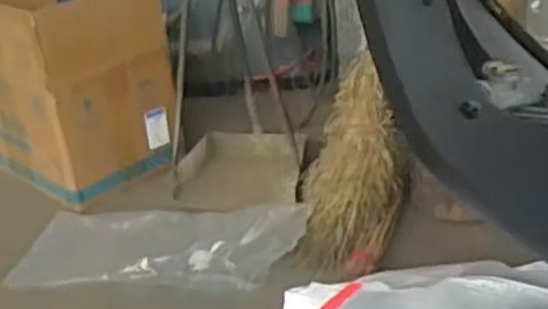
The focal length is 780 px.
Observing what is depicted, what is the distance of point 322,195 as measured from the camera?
5.135 ft

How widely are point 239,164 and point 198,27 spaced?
0.639 metres

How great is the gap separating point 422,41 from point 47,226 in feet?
3.932

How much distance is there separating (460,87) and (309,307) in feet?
1.445

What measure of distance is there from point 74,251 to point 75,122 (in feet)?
0.991

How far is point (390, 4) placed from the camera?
27.85 inches

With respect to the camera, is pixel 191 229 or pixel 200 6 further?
pixel 200 6

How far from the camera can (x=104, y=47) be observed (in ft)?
5.616

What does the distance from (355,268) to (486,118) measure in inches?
30.01

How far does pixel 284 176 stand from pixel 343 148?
24.6 centimetres

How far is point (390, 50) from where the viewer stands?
2.355 feet

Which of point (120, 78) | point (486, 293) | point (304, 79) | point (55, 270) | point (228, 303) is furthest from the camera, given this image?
point (304, 79)

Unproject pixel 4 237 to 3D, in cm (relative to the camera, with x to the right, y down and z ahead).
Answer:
(-58.2, 17.8, 167.0)

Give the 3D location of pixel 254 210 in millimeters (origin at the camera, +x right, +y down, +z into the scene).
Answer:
(-39, 114, 1585)

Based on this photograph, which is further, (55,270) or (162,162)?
(162,162)

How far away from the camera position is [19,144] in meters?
1.868

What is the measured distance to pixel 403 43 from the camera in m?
0.715

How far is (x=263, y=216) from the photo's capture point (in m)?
1.572

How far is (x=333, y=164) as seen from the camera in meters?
1.624

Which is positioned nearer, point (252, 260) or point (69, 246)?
point (252, 260)

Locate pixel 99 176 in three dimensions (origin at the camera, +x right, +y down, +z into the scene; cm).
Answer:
(-40.0, 5.0, 178.4)

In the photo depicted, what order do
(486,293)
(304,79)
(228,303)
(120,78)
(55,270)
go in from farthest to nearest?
1. (304,79)
2. (120,78)
3. (55,270)
4. (228,303)
5. (486,293)

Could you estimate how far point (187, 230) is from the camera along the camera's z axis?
1.580 m
